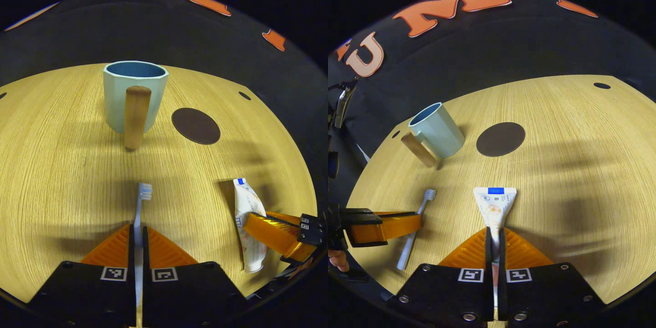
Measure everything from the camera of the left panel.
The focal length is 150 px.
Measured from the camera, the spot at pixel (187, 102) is 0.298 m away.
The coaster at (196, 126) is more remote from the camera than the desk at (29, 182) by 0.124 m.
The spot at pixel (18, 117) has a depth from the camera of 0.175 m.
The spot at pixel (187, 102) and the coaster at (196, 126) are 0.084 m apart.
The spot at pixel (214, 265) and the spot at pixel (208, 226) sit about 0.112 m from each other.
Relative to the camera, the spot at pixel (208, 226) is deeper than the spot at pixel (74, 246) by 0.056 m.
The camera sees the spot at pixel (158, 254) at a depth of 0.089 m.
